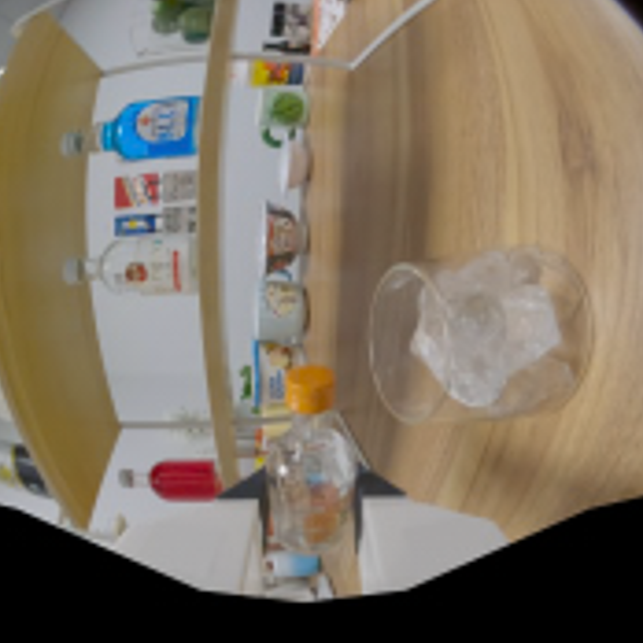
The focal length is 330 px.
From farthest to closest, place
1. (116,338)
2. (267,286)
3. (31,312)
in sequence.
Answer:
(116,338), (267,286), (31,312)

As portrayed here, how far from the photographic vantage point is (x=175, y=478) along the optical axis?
224 millimetres

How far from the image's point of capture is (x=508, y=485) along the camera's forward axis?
146mm

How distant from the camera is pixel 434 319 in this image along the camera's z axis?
0.438 ft

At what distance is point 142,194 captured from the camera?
1.64 m

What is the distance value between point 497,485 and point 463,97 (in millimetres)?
245

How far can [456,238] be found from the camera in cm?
19.5

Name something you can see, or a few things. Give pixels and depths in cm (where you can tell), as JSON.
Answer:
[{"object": "wooden table", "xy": [519, 83], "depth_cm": 10.9}, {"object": "small clear bottle", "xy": [308, 485]}]

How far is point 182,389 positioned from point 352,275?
1.81 metres

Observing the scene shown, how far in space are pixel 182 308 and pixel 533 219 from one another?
206.4 centimetres

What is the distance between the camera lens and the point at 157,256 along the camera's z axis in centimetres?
16.6

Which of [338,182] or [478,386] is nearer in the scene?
[478,386]

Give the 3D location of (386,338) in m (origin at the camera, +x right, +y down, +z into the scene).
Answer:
(0.030, 0.008, 0.149)

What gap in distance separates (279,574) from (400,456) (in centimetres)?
54.1

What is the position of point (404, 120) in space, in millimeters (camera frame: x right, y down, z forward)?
(74, -171, 231)

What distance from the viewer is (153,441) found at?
4.496ft

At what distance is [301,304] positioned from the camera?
0.61 metres

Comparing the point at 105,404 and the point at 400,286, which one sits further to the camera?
the point at 105,404
